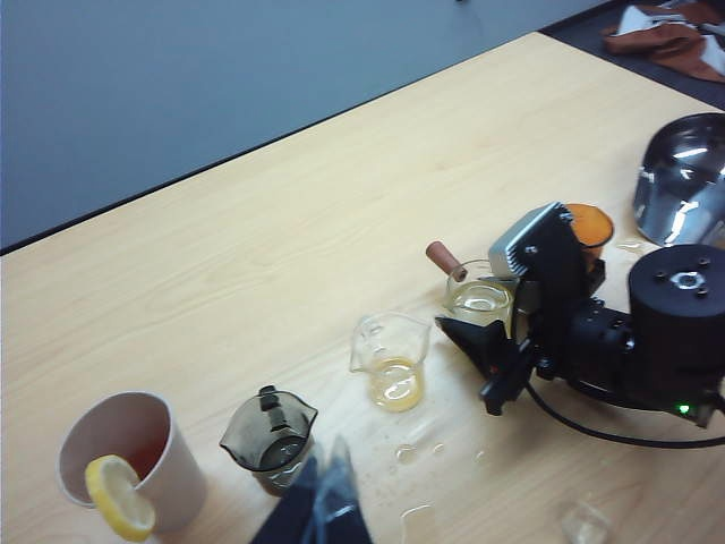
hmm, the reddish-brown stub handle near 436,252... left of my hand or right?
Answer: right
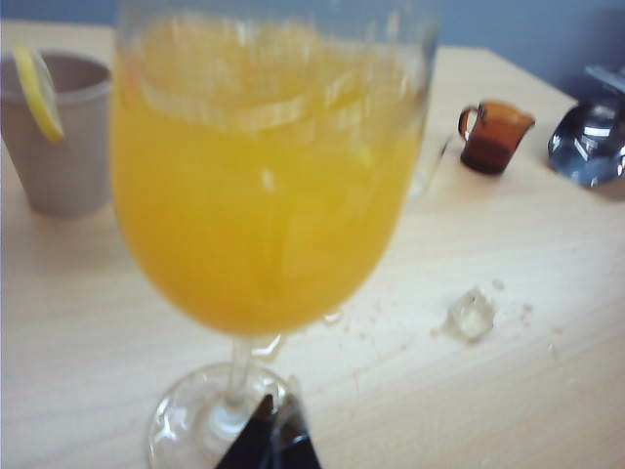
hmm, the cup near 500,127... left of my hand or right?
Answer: right
